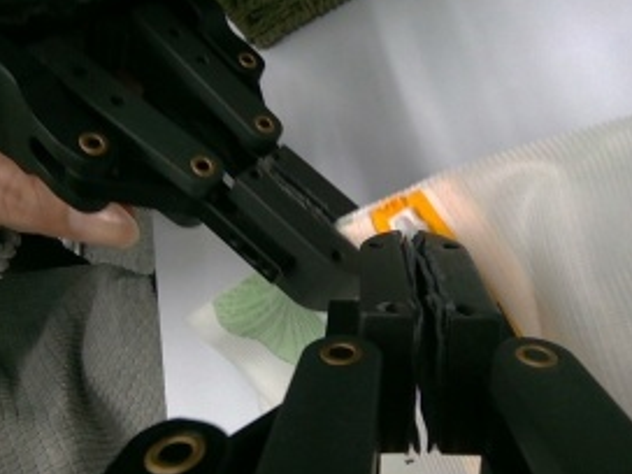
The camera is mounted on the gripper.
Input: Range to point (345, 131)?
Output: 8.0 in.
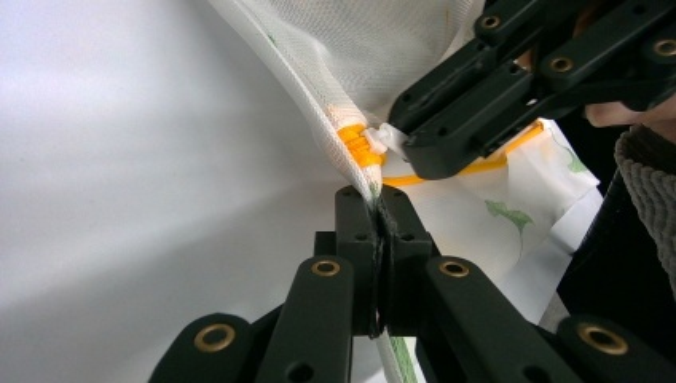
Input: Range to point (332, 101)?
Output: 4.0 in.
